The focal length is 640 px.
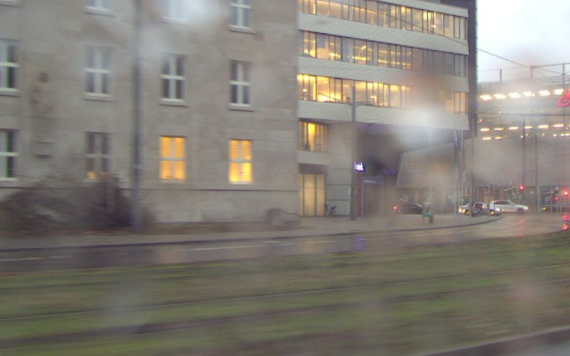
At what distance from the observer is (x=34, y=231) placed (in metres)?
21.1

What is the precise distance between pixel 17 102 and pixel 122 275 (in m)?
17.9

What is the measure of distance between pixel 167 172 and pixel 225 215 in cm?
611

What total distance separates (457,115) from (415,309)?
5976cm

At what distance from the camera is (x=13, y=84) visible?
26.0m

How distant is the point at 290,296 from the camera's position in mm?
8252

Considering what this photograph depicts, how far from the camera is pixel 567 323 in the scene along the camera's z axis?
23.1ft

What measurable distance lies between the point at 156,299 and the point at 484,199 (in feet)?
196

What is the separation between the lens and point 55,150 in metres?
26.2

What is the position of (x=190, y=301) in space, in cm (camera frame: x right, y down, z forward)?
(-117, 146, 787)

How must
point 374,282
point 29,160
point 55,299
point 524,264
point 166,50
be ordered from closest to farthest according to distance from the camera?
point 55,299, point 374,282, point 524,264, point 29,160, point 166,50

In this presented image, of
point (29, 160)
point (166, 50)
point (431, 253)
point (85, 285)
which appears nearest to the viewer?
point (85, 285)

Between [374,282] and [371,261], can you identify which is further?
[371,261]

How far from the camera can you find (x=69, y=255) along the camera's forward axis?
22.1 meters

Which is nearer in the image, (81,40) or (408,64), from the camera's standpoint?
(81,40)

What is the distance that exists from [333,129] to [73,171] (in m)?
36.0

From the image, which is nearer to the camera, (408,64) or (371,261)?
(371,261)

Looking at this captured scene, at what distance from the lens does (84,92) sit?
26.7 m

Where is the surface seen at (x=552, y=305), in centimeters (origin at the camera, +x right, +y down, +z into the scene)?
(331, 152, 797)

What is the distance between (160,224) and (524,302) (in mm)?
18269

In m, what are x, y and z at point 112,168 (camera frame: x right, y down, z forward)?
(-7.33, -0.37, 27.19)

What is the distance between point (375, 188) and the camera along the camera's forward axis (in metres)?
65.3

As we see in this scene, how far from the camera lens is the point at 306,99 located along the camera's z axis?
56.1 m
